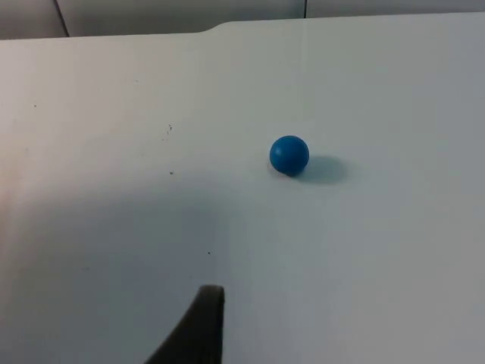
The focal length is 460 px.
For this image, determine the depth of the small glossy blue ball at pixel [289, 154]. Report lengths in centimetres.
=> That's 50.7 centimetres.
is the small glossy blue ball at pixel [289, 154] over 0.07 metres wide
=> no
